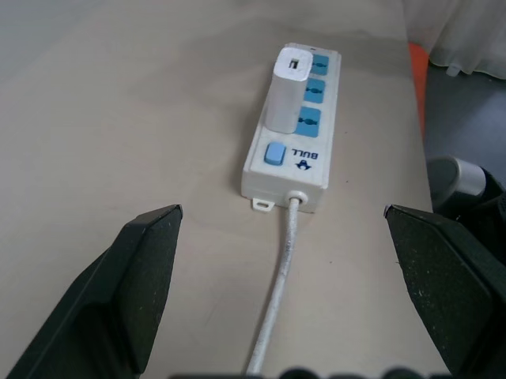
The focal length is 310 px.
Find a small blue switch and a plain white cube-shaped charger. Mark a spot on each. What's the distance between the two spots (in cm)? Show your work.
Small blue switch: at (275, 153), depth ~ 20.8 cm
Plain white cube-shaped charger: at (287, 88), depth ~ 19.6 cm
Gap across the image ~ 4.0 cm
Depth gap = 20.8 - 19.6 = 1.2 cm
Total distance = sqrt(gap across the image**2 + depth gap**2) = sqrt(4.0**2 + 1.2**2) = 4.2 cm
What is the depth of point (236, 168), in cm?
23.9
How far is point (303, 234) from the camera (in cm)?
21.2
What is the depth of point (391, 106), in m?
0.304
